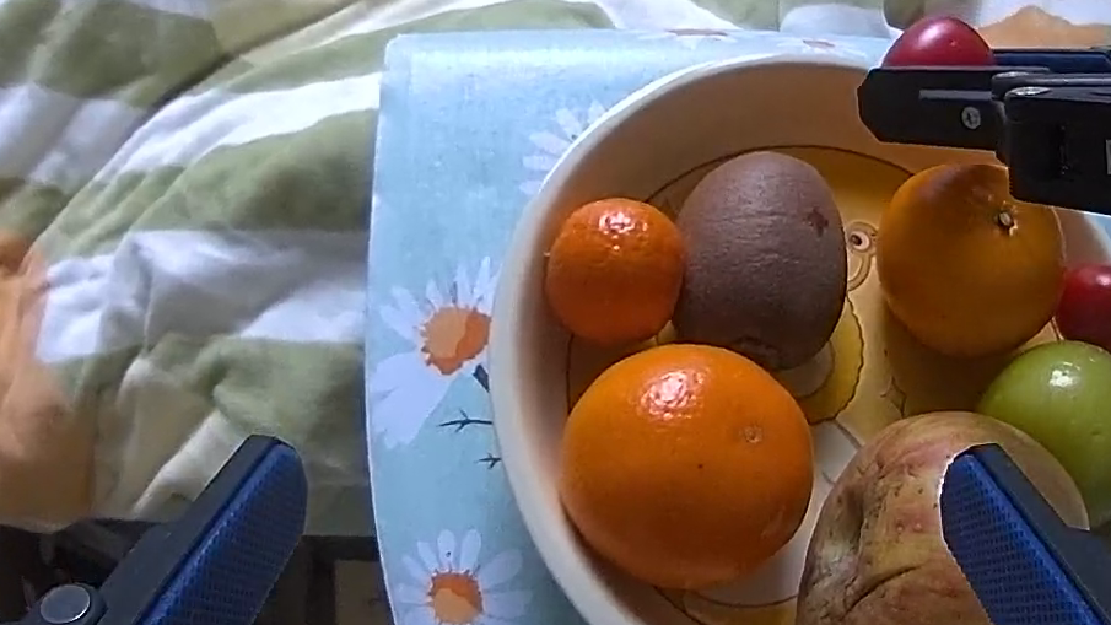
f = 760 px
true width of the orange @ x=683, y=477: 5 cm.
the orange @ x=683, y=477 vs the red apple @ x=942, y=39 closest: The orange.
